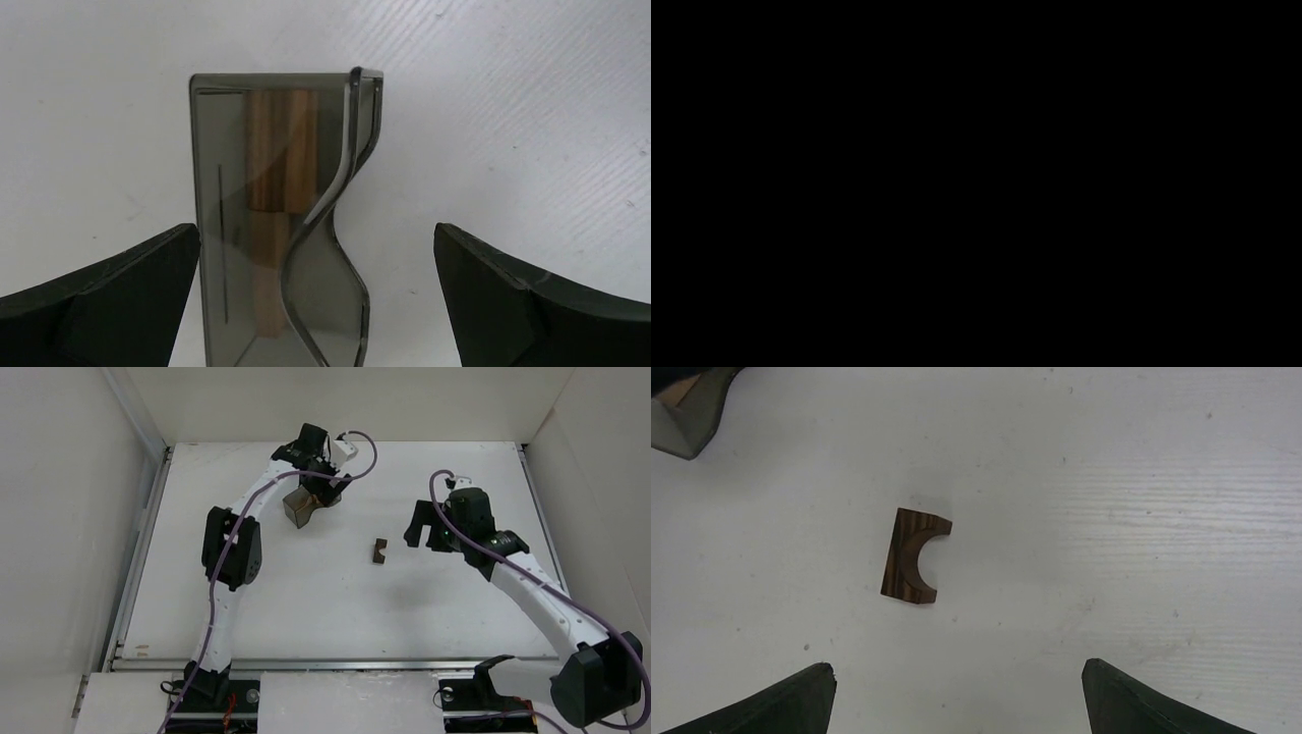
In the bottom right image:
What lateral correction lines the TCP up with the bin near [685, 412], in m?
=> Estimate: 0.240 m left.
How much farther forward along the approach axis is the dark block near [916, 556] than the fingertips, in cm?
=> 15.1 cm or so.
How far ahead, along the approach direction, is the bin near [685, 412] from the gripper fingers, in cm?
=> Approximately 28.9 cm.
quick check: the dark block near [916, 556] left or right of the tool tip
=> Confirmed: left.
